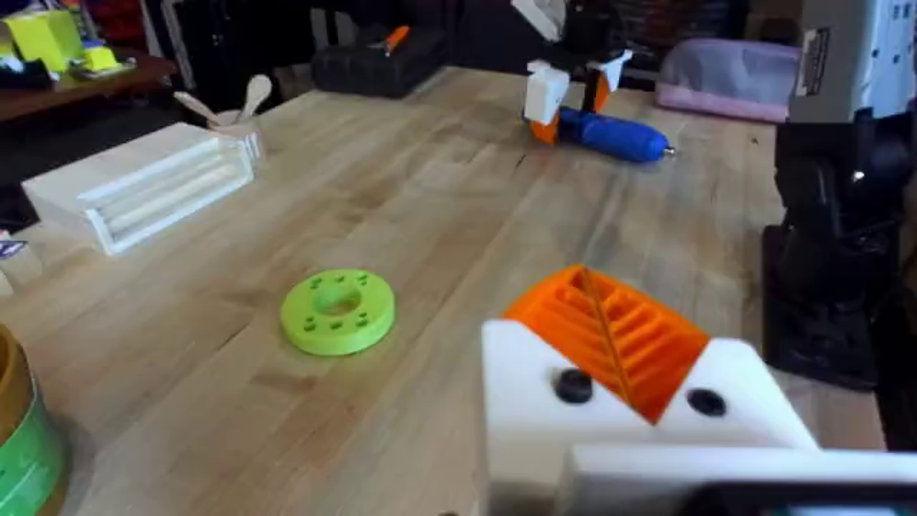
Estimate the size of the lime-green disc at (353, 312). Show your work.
Actual span ≈ 8.8 cm
Opposite edges: (281, 312), (394, 312)
Span in the image = 394 − 281 = 113 px
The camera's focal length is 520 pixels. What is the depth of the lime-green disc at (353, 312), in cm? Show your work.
Depth = focal length × actual span / span in the image = 520 × 8.8 / 113 = 40.5 cm
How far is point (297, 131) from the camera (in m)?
0.74
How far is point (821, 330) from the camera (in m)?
0.39
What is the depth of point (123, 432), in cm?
34.1
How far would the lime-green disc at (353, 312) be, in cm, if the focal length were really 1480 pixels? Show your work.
Depth = focal length × actual span / span in the image = 1480 × 8.8 / 113 = 115.3 cm
